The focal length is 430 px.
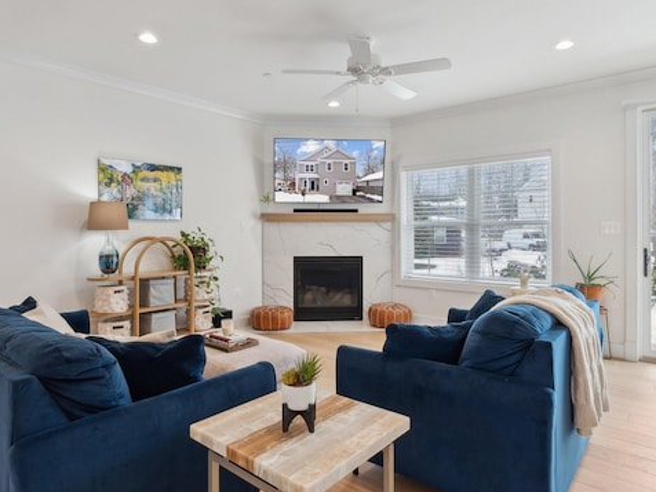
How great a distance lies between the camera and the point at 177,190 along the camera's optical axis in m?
4.56

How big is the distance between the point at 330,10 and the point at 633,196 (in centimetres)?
327

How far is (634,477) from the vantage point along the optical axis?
2.20m

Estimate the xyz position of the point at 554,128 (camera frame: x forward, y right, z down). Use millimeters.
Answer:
(4501, 2325, -1206)

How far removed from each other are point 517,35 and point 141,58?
3.00 meters

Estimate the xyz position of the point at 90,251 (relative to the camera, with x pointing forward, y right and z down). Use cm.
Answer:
(391, -218, 5)

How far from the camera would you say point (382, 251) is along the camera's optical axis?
18.6 feet

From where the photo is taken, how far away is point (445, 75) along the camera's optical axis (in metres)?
4.05

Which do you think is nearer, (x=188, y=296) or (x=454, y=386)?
(x=454, y=386)

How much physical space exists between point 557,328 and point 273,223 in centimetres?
399

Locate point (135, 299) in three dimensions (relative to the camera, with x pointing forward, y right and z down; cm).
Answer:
(382, -171, 48)

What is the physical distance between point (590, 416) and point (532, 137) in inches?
135

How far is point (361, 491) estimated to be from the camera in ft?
6.81

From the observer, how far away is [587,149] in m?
4.32

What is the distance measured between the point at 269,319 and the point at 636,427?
3.58 m

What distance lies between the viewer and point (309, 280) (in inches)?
223

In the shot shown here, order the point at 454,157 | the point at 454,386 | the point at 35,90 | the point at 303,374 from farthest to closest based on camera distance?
1. the point at 454,157
2. the point at 35,90
3. the point at 454,386
4. the point at 303,374

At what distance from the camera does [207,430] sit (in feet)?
4.54

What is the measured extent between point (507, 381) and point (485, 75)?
3231 mm

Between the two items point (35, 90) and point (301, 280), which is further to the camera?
point (301, 280)

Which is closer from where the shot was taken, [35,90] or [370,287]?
[35,90]

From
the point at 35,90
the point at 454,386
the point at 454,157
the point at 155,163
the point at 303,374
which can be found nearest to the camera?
the point at 303,374

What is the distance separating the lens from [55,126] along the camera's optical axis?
144 inches
